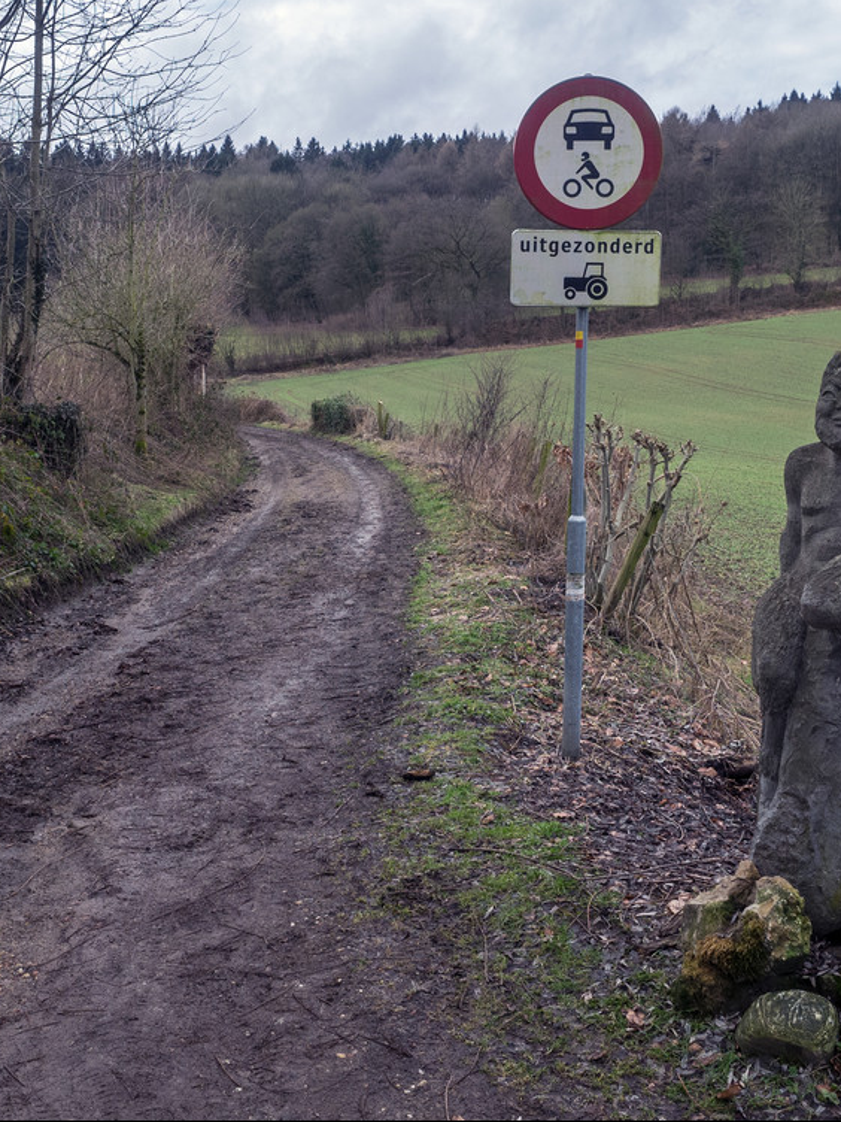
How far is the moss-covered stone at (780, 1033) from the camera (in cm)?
343.8
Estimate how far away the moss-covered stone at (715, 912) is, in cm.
391.2
